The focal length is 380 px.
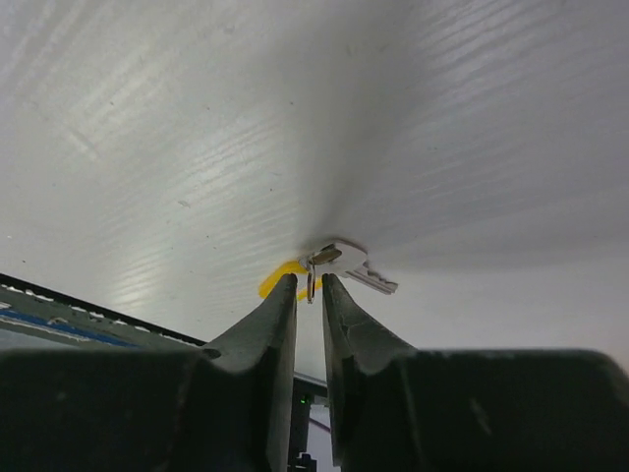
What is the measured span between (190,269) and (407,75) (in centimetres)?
13.4

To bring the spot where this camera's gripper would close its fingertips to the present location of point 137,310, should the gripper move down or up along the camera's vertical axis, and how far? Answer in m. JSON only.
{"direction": "down", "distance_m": 0.030}

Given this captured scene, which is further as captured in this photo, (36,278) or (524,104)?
(36,278)

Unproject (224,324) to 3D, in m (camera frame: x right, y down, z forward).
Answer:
(-0.060, 0.059, 0.256)

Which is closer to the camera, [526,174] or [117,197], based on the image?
[526,174]

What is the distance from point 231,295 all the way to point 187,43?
146 mm

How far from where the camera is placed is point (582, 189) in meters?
0.10

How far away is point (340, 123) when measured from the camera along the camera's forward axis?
0.09 m

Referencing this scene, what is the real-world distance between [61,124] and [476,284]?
15.9cm

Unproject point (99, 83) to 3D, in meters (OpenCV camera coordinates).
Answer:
(-0.049, -0.035, 0.087)

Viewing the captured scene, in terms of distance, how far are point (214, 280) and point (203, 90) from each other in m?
0.12

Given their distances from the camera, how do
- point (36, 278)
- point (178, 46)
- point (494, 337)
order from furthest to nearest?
1. point (494, 337)
2. point (36, 278)
3. point (178, 46)

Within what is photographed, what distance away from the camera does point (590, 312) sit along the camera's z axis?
18.3cm

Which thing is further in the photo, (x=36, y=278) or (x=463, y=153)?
(x=36, y=278)

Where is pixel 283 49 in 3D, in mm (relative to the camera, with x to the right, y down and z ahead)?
(-6, -37, 76)

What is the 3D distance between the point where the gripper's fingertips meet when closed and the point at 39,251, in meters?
0.13

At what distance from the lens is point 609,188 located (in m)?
0.10

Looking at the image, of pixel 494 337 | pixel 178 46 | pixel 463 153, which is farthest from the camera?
pixel 494 337

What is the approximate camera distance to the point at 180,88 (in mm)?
86

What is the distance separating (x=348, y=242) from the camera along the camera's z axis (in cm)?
14.2

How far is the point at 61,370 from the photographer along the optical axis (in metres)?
0.03

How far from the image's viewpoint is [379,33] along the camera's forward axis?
7.1cm

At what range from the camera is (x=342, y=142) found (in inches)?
3.83

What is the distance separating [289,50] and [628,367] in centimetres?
31.7

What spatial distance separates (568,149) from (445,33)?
0.154 feet

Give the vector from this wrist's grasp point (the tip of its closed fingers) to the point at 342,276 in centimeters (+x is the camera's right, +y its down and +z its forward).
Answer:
(1.4, 0.0, 1.3)

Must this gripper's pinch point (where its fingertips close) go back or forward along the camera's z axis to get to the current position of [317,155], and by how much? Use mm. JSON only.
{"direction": "back", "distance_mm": 47}
